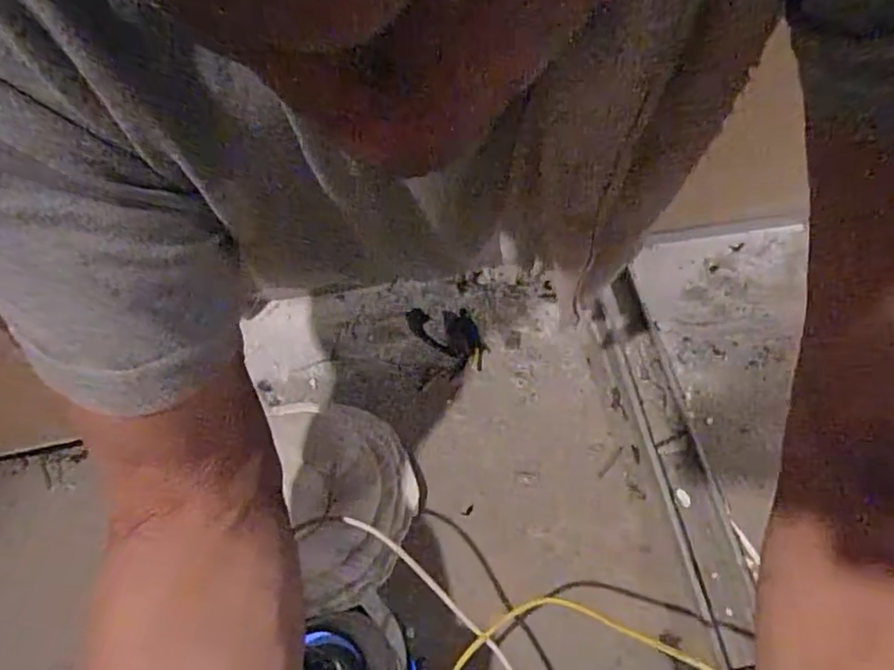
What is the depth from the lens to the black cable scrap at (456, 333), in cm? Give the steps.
Edges: (405, 312), (481, 368)
Physical size parallel to the image plane: about 9.2 cm
Apparent size = sqrt((481 - 405)^2 + (368 - 312)^2) = 94 px
Focal length: about 600 px
Distance = focal length * physical size / apparent size = 600 * 9.2 / 94 = 58.7 cm
